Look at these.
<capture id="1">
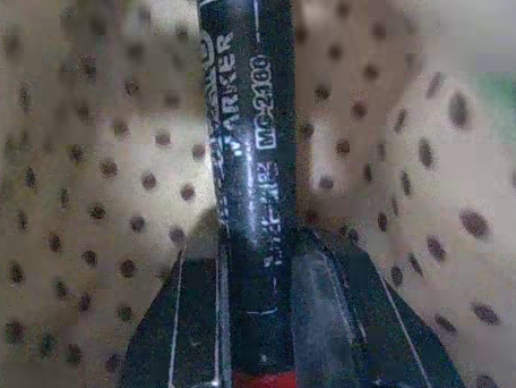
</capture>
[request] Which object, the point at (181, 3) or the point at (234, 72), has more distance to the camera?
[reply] point at (181, 3)
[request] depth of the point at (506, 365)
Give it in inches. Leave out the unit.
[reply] 3.0
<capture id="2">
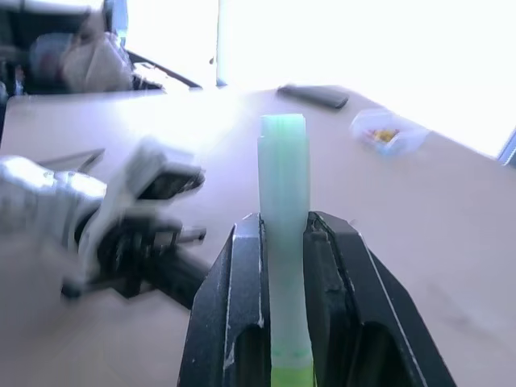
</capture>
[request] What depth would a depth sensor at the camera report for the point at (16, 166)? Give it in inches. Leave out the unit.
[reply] 11.1
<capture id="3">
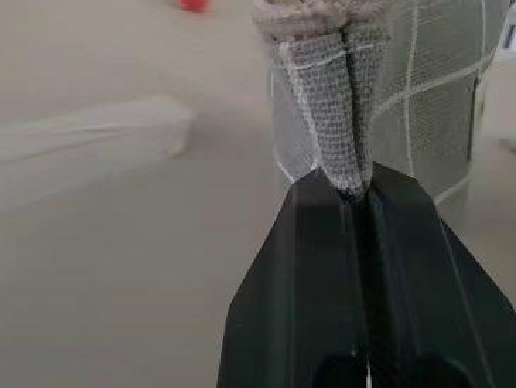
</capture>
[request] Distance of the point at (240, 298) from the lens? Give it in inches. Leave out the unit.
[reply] 2.8
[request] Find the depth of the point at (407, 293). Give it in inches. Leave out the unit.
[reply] 2.5
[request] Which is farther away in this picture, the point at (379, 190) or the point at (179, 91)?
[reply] point at (179, 91)
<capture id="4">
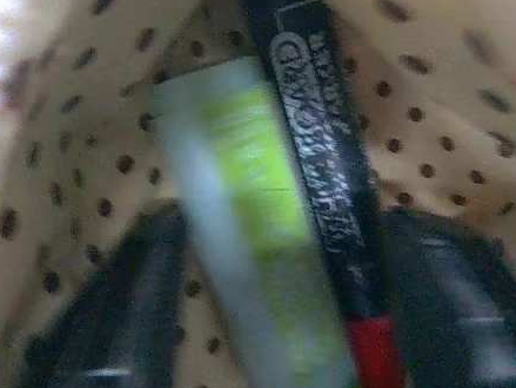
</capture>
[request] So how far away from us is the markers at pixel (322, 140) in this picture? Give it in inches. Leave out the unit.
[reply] 4.1
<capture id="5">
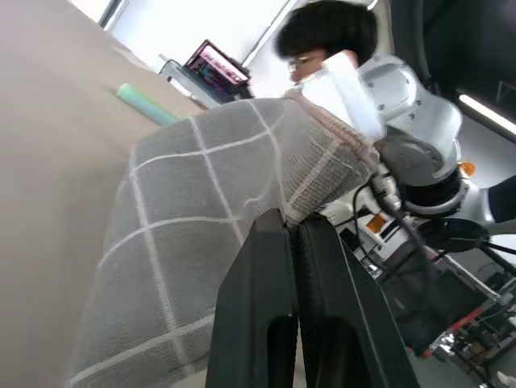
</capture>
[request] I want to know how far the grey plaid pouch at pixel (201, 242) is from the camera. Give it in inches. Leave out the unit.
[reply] 4.7
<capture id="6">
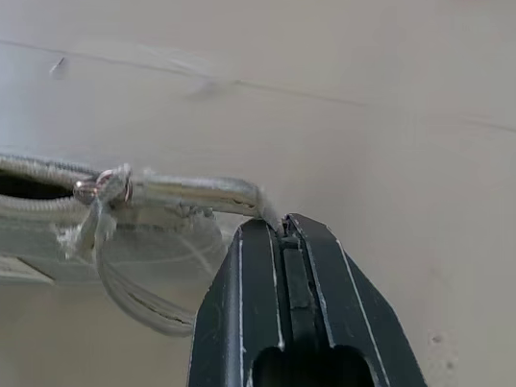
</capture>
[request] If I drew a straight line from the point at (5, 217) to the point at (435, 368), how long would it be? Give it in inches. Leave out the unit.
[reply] 7.7
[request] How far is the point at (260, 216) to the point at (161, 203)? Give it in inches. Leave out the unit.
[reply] 0.9
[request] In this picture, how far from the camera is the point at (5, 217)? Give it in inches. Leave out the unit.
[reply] 4.1
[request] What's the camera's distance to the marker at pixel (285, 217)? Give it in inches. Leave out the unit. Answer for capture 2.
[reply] 3.7
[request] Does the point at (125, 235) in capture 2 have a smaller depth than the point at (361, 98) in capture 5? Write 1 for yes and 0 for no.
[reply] 0
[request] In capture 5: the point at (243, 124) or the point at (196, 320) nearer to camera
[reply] point at (196, 320)
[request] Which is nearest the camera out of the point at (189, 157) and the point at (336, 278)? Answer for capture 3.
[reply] point at (336, 278)
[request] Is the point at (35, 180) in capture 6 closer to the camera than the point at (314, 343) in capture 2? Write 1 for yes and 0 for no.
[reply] 0
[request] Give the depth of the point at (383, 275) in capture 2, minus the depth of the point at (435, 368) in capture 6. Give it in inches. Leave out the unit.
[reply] -4.8
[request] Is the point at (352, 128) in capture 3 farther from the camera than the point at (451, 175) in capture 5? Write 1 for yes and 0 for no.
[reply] 0
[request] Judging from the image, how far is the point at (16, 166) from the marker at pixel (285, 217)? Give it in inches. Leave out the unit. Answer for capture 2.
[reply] 11.6
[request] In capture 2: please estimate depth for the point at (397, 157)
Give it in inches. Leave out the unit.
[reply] 23.3
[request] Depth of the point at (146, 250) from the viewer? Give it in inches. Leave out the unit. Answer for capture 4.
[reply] 3.1
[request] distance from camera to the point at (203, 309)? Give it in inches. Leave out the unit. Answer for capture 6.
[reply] 2.5
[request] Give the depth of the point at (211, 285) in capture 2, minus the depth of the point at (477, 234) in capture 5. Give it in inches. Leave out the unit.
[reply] -10.1
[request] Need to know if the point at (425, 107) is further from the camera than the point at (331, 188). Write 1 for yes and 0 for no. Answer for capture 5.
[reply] 1
